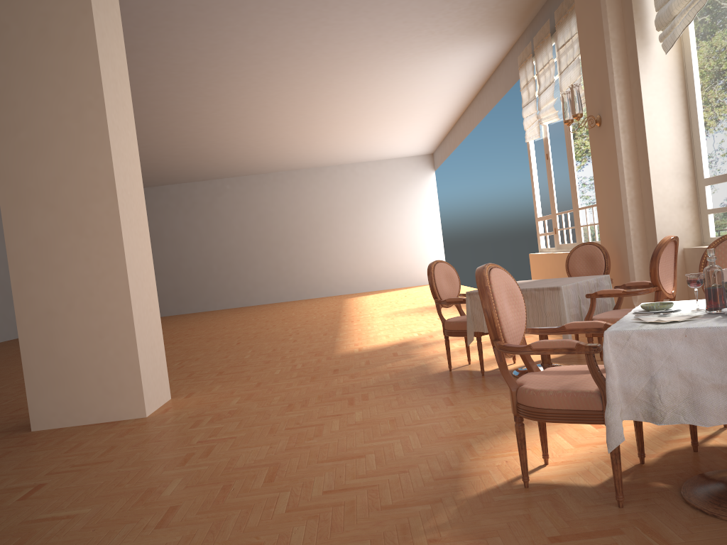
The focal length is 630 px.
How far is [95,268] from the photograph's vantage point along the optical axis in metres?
4.83

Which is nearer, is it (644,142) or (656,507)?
(656,507)

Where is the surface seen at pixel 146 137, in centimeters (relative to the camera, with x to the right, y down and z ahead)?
(-440, -290, 1277)

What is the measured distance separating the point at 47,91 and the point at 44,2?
2.18 feet

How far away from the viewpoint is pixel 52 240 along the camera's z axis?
4.82 metres

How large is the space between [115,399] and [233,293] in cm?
1477

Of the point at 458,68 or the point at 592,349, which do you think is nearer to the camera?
the point at 592,349

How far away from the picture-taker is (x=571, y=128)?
7.43 meters

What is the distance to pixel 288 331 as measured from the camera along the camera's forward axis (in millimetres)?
10160

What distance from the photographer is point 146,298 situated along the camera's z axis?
521cm

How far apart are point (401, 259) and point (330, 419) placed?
1555 cm

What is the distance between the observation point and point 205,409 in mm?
4890

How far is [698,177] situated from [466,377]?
238 centimetres

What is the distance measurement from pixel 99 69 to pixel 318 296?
587 inches

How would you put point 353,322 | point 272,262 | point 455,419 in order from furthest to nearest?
point 272,262 > point 353,322 > point 455,419

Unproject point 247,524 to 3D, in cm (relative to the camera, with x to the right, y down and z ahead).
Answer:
(-47, 99, 256)

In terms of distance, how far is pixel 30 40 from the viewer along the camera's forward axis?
15.7ft

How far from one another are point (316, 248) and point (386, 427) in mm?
15900

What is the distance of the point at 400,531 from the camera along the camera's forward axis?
232 cm

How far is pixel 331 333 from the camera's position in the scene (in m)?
9.11

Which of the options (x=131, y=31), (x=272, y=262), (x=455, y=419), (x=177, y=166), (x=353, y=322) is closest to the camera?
(x=455, y=419)

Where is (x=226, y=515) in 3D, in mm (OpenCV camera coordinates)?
(-585, 1002, 2680)

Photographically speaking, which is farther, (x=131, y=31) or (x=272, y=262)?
(x=272, y=262)
